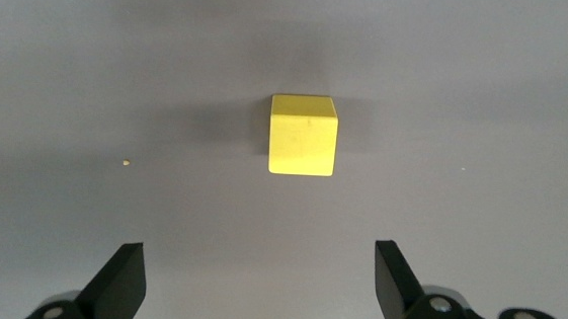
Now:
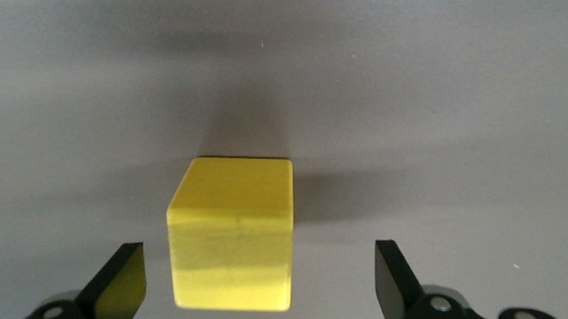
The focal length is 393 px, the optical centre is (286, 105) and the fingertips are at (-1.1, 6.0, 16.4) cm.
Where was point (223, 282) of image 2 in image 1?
[297, 156]
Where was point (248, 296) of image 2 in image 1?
[310, 165]
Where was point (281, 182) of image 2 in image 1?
[329, 106]
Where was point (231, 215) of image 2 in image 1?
[305, 118]
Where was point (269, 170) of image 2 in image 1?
[320, 101]
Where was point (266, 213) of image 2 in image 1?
[324, 117]
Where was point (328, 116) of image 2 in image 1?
[355, 72]
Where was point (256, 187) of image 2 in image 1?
[315, 108]
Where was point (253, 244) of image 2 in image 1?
[316, 135]
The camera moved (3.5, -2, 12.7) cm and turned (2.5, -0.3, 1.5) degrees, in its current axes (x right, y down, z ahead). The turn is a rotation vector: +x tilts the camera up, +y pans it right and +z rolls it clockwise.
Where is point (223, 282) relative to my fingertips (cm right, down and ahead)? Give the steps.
Same point in image 1: (297, 156)
Lens distortion: small
Without the rotation = (297, 156) rotated by (-2.5, 0.3, -1.5) degrees = (301, 173)
Parallax in y = 173 - 282 = -109 px
Pixels from centre = 173 - 105 = 68 px
Depth = (focal length * move down - pixels from centre * move ahead) / parallax = (393 * (-2) - 68 * 12.7) / (-109) = (-786 - 863.6) / (-109) = -1649.6 / (-109) = 15.1 cm
Right of the camera = (x - centre x) * depth / focal length = (223 - 286) * 15.1 / 393 = -2.4 cm
Down from the camera = (y - centre y) * depth / focal length = (282 - 105) * 15.1 / 393 = 6.8 cm
From the fingertips = (right, down, depth) - fingertips = (-2.4, 6.8, 15.1) - (-1.1, 6.0, 16.4) = (-1.3, 0.8, -1.3) cm
If I closed now, would that point be between the fingertips? yes
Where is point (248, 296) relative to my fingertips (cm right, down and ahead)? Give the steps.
Same point in image 1: (310, 165)
Lens distortion: small
Without the rotation = (310, 165) rotated by (-2.5, 0.3, -1.5) degrees = (314, 182)
Parallax in y = 182 - 296 = -114 px
Pixels from centre = 182 - 105 = 77 px
Depth = (focal length * move down - pixels from centre * move ahead) / parallax = (393 * (-2) - 77 * 12.7) / (-114) = (-786 - 977.9) / (-114) = -1763.9 / (-114) = 15.5 cm
Right of the camera = (x - centre x) * depth / focal length = (248 - 286) * 15.5 / 393 = -1.5 cm
Down from the camera = (y - centre y) * depth / focal length = (296 - 105) * 15.5 / 393 = 7.5 cm
From the fingertips = (right, down, depth) - fingertips = (-1.5, 7.5, 15.5) - (-1.1, 6.0, 16.4) = (-0.4, 1.5, -0.9) cm
If I closed now, would that point be between the fingertips? maybe
